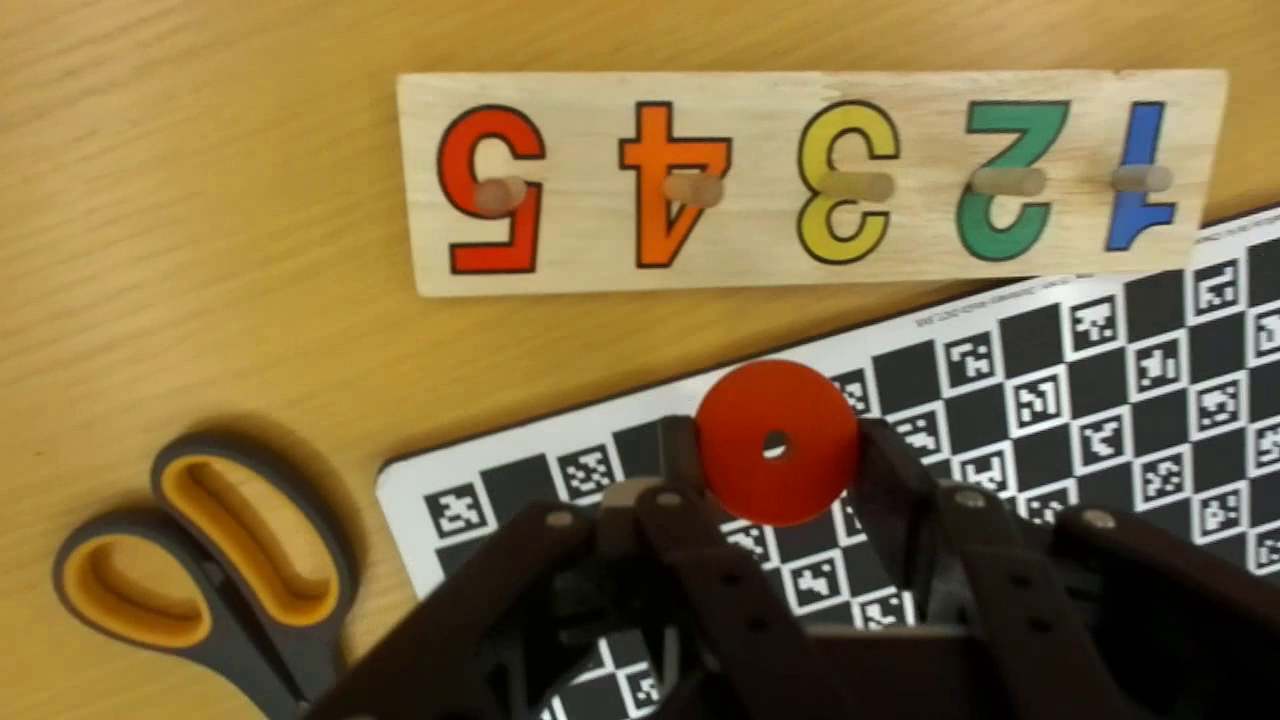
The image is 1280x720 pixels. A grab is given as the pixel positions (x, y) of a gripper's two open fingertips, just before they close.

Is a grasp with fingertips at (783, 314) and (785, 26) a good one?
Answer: Yes

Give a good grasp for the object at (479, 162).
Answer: [[808, 313], [829, 26]]

